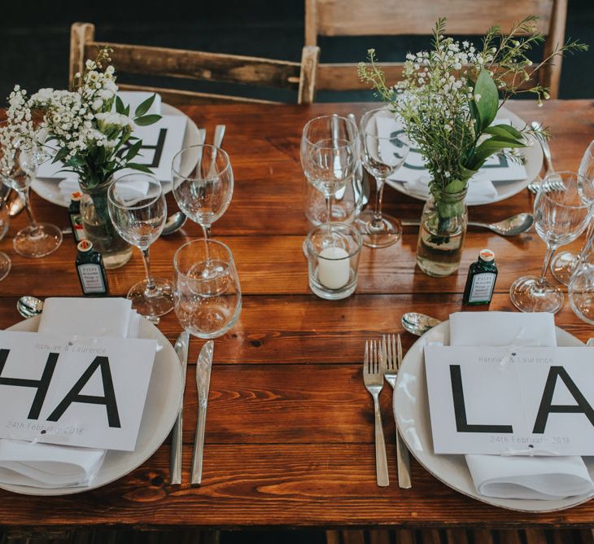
From the camera's point of view, is the silver fork at (x=391, y=379) or the wooden plank at (x=200, y=64) farther away?
=> the wooden plank
Is the white dinner plate at (x=422, y=428) nearer the camera than the stemmed wine glass at (x=570, y=257), or is it the reverse?
=> the white dinner plate
Can you tell how far pixel (x=394, y=183) is from the camera?
=> around 1.52 m
So how far away from us is the silver knife at (x=177, y=425) in this picture?
=> around 1.23 m
Work out how far pixel (x=152, y=217) is from the camera's viewpoint.
=> around 1.34 m
How much distance separates the camera from pixel (x=393, y=325)?
=> around 1.35 m
distance from camera to pixel (x=473, y=289)?
=> around 1.35 m
If you measured straight from pixel (x=152, y=217) to the stemmed wine glass at (x=570, y=257) with a ruler, what would you get?
=> around 0.59 m
